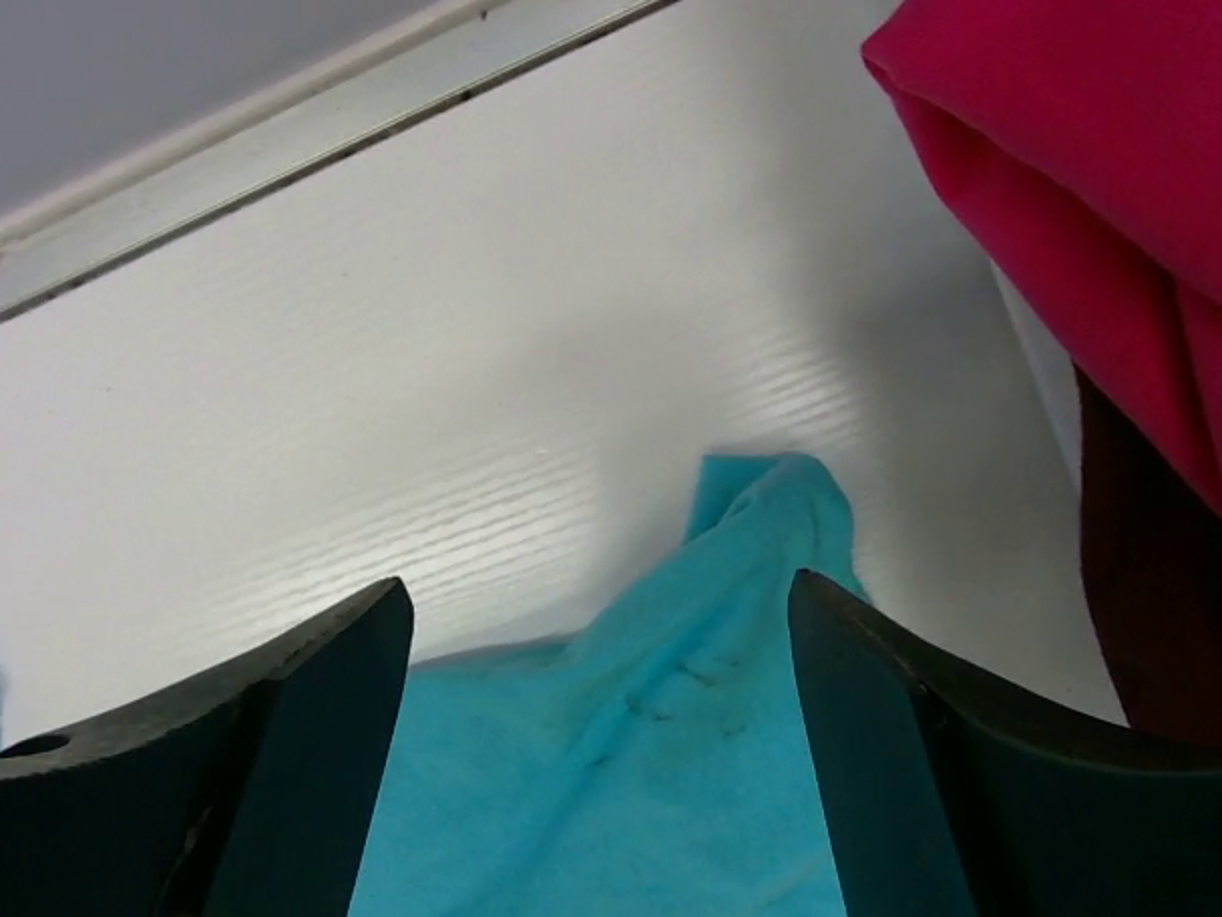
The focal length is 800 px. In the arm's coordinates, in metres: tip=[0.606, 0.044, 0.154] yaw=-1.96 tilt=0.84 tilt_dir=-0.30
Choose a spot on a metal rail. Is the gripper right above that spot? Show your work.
Metal rail: at (284, 151)
Spot straight below the gripper: (648, 533)
Offset right in the image ≈ -0.120 m
Offset up in the image ≈ 0.128 m
Image right, in the arm's axes = (cos(yaw), sin(yaw)) = (cos(-1.96), sin(-1.96)) = (-0.379, -0.925)
Image up, in the arm's axes = (-sin(yaw), cos(yaw)) = (0.925, -0.379)
Move = offset right × image right + offset up × image up = -0.120 × (-0.379, -0.925) + 0.128 × (0.925, -0.379) = (0.164, 0.062) m
Goal = tip + move = (0.606, 0.044) + (0.164, 0.062) = (0.770, 0.106) m
Distance to move = √(0.164² + 0.062²) = 0.175 m
Lined up (within 0.02 m)? 0.175 ≥ 0.02, so no
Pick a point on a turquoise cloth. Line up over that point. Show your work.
Turquoise cloth: at (644, 807)
Spot straight below the gripper: (648, 533)
Offset right in the image ≈ -0.001 m
Offset up in the image ≈ -0.091 m
Image right, in the arm's axes = (cos(yaw), sin(yaw)) = (cos(-1.96), sin(-1.96)) = (-0.379, -0.925)
Image up, in the arm's axes = (-sin(yaw), cos(yaw)) = (0.925, -0.379)
Move = offset right × image right + offset up × image up = -0.001 × (-0.379, -0.925) + (-0.091) × (0.925, -0.379) = (-0.084, 0.035) m
Goal = tip + move = (0.606, 0.044) + (-0.084, 0.035) = (0.522, 0.079) m
Distance to move = √((-0.084)² + 0.035²) = 0.091 m
Lined up before moving (within 0.02 m)? 0.091 ≥ 0.02, so no
